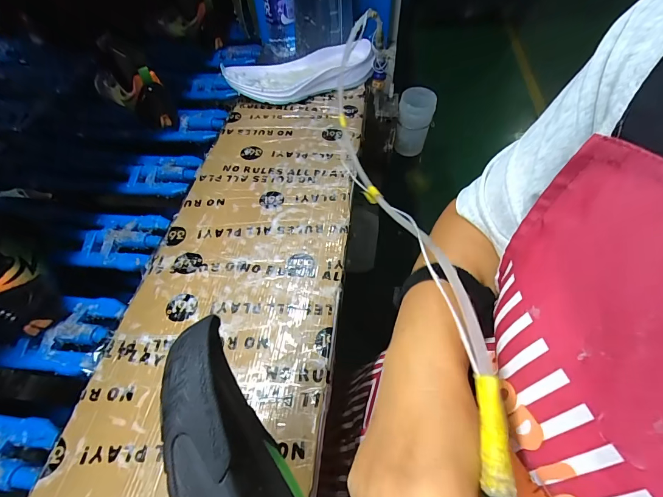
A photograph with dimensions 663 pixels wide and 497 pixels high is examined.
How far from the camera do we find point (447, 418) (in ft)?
0.576

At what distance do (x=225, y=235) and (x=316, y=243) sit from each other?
0.120 metres

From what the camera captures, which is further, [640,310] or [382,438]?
[382,438]

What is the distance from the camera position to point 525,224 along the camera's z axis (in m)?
0.219

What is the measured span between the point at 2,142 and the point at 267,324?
2.224ft

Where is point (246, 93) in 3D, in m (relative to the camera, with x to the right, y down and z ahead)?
(-0.149, -0.269, 0.599)

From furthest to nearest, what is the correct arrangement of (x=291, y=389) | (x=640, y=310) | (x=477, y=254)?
(x=291, y=389)
(x=477, y=254)
(x=640, y=310)

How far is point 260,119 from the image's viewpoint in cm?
59.6

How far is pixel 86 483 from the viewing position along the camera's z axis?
0.949 ft

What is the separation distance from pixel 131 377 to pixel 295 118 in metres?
0.458

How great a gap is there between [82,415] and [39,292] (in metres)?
0.172

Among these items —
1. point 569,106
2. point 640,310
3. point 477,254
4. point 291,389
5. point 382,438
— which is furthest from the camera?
point 291,389

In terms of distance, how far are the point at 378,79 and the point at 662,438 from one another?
2.158 feet

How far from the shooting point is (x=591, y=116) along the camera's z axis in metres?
0.198

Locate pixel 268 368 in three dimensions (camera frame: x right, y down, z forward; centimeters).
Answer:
(-6.2, 11.9, 34.1)

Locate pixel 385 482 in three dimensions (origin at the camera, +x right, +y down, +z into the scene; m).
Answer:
(0.026, 0.110, 0.162)

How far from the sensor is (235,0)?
2.509 feet

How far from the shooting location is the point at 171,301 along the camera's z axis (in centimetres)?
38.9

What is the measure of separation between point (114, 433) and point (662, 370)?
389mm

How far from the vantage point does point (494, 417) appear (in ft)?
0.514

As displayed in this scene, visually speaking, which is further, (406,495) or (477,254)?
(477,254)

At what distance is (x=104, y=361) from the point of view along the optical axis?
1.148 feet

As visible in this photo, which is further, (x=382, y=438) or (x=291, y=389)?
(x=291, y=389)
